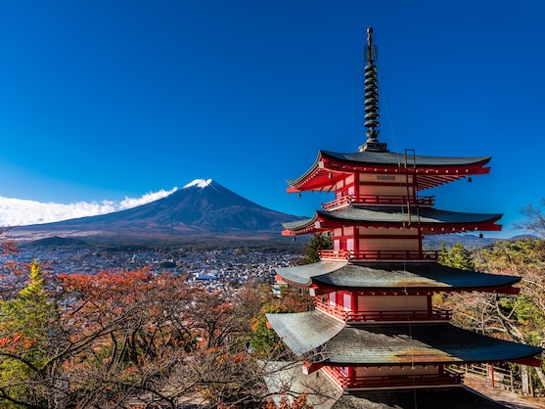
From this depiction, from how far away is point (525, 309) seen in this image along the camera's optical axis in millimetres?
22265

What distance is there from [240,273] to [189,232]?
2658cm

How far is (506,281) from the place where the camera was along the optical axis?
901 centimetres

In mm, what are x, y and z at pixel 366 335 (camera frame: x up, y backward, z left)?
(-3189, -9074, -2284)

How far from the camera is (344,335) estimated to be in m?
9.03

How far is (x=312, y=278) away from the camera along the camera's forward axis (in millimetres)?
8386

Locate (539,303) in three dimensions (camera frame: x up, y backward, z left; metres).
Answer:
(-4.63, -17.58, -12.41)

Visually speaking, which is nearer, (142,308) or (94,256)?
(142,308)

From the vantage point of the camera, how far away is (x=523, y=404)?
618 inches

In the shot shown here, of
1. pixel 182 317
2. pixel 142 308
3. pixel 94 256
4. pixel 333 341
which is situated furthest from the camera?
pixel 94 256

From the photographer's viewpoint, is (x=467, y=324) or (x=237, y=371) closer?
(x=237, y=371)

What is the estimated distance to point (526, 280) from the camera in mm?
18076

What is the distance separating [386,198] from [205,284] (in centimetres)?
3044

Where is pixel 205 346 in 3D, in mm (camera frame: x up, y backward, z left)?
(-8055, -20726, 3772)

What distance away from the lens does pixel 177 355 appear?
11924 mm

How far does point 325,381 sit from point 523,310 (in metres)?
18.4

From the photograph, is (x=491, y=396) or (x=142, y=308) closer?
(x=142, y=308)

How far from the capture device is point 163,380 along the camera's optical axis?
10044 millimetres

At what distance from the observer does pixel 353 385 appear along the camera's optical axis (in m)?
8.94

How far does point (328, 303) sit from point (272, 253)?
201 feet

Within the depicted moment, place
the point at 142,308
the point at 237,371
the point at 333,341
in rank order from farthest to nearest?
the point at 142,308
the point at 237,371
the point at 333,341

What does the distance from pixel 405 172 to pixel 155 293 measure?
17.0 metres

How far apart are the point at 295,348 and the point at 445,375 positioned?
391 cm
